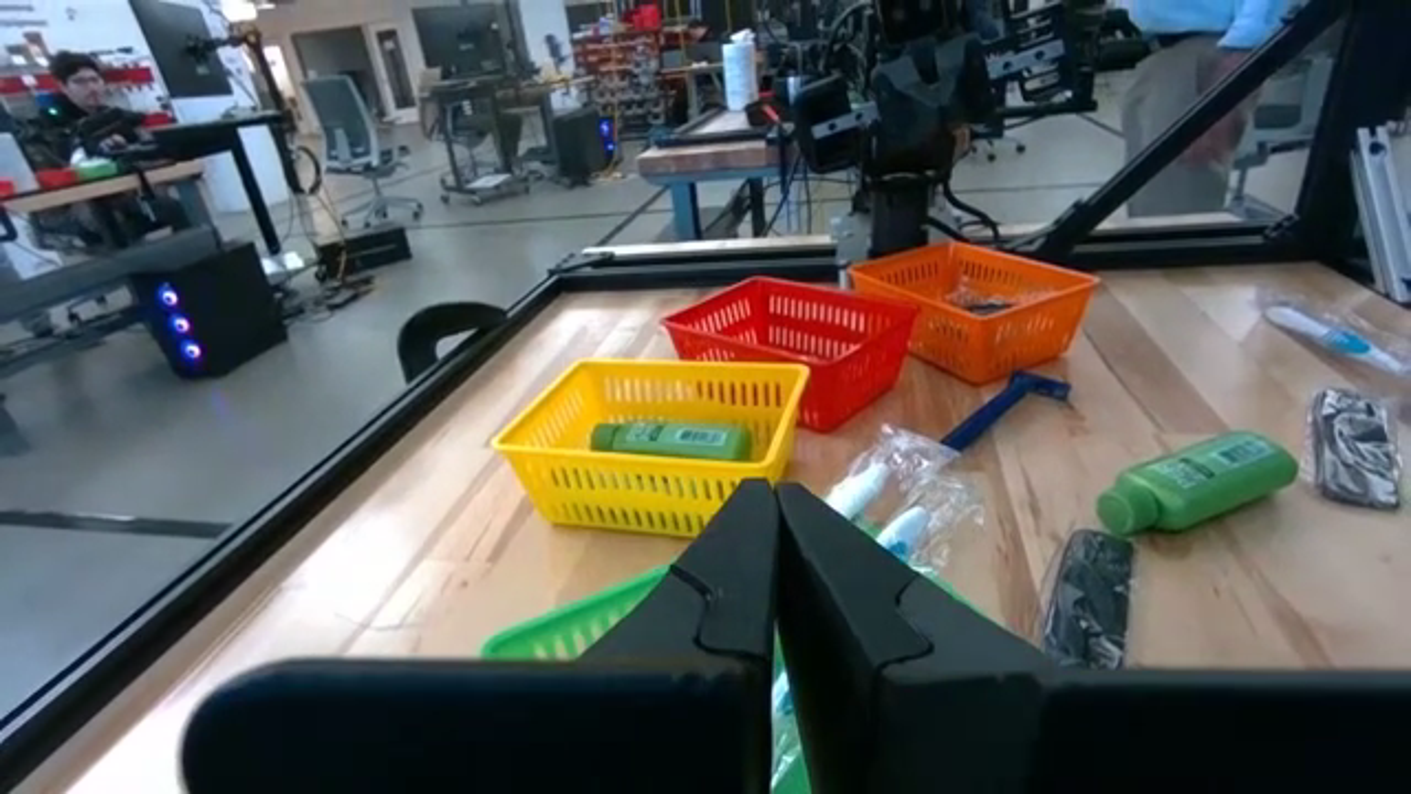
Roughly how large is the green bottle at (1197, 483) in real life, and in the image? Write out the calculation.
Actual size ≈ 9.7 cm
Endpoints: (1100, 519), (1285, 452)
Size in pixels = √((1285 - 1100)² + (519 - 452)²) = 197 px
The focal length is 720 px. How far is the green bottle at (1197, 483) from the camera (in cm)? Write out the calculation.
Depth = focal length · actual size / size in pixels = 720 · 9.7 / 197 = 35.5 cm
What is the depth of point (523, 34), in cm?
428.7
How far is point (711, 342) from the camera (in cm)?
48.8
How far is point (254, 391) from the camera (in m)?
2.83
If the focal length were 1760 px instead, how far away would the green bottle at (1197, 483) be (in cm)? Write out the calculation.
Depth = focal length · actual size / size in pixels = 1760 · 9.7 / 197 = 86.7 cm
